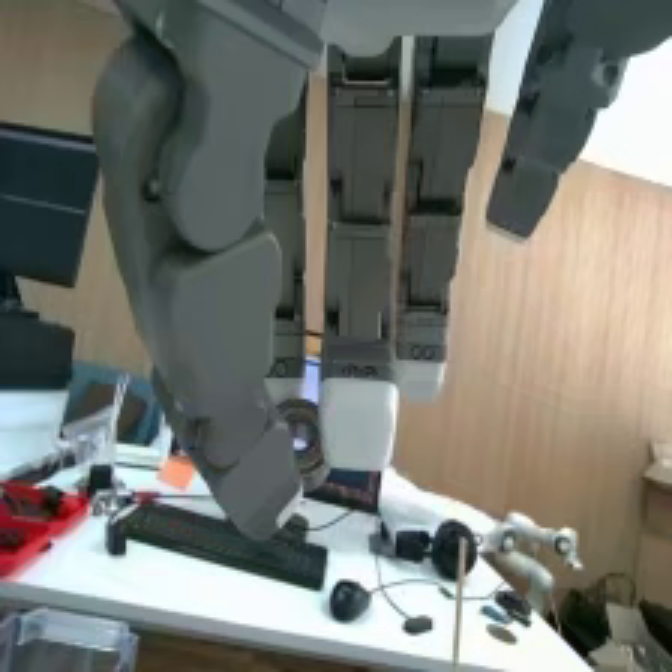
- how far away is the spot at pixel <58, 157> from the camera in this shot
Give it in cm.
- 110.2 centimetres
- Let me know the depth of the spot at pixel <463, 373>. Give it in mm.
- 2585 millimetres
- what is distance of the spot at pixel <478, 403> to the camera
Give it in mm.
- 2603 millimetres
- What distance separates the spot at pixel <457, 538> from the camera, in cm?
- 99.7 centimetres
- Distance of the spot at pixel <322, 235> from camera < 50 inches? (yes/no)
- no
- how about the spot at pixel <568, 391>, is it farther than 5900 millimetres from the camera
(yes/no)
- no
